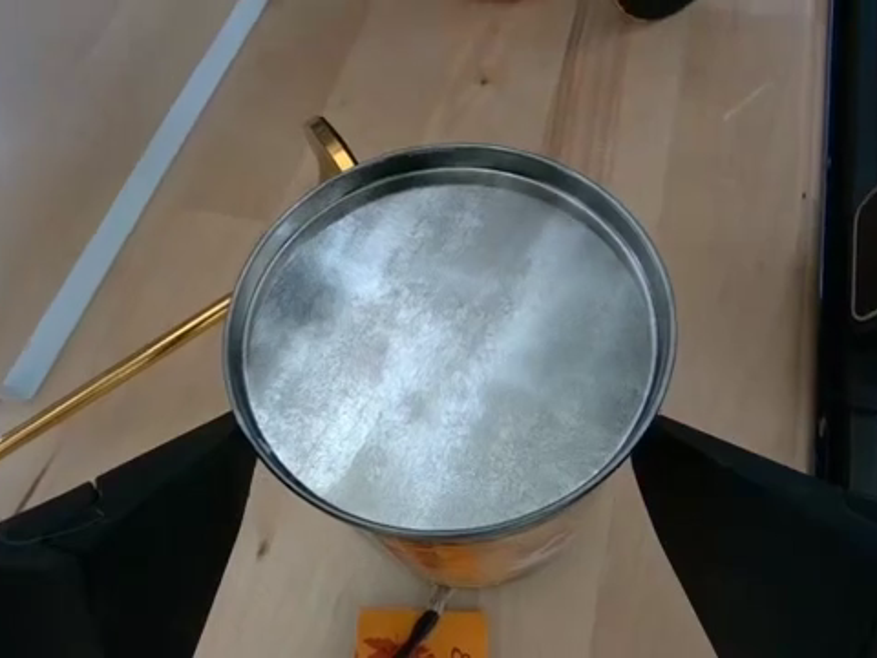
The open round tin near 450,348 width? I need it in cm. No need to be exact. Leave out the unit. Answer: 7
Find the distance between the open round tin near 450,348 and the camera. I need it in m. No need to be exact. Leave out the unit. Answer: 0.10
